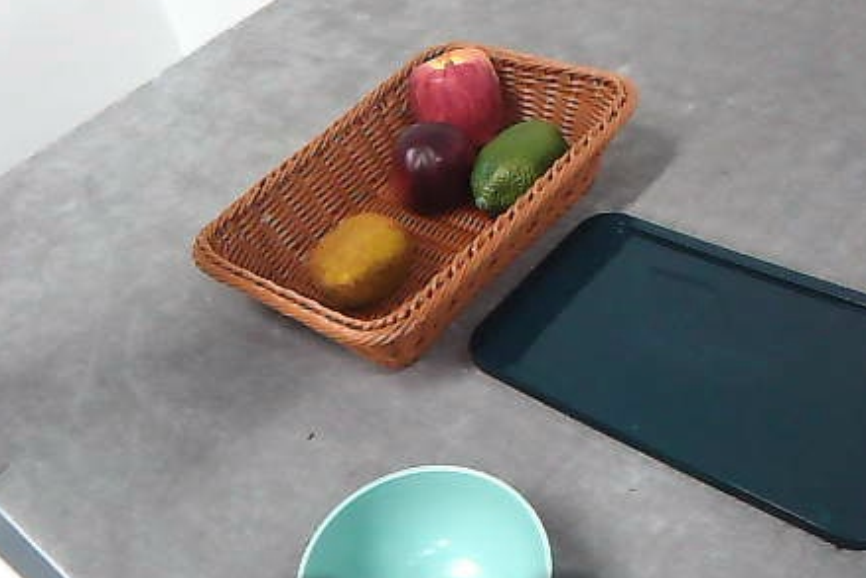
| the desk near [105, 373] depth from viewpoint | 619 mm |
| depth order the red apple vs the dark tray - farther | the red apple |
